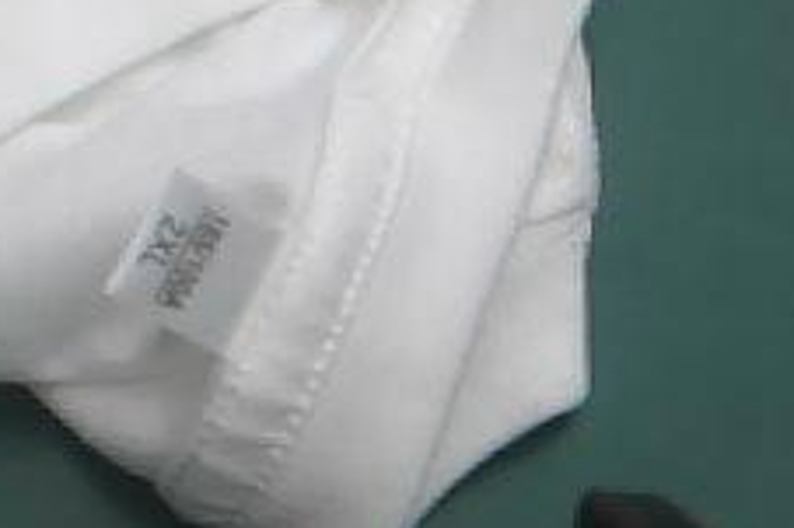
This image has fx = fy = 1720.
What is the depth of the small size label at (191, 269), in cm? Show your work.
Actual span ≈ 1.5 cm
Endpoints: (161, 321), (231, 204)
Span in the image = √((231 - 161)² + (321 - 204)²) = 136 px
Distance = focal length × actual span / span in the image = 1720 × 1.5 / 136 = 19.0 cm
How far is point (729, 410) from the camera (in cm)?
21.3
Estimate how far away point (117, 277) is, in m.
0.18
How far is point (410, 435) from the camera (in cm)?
19.3
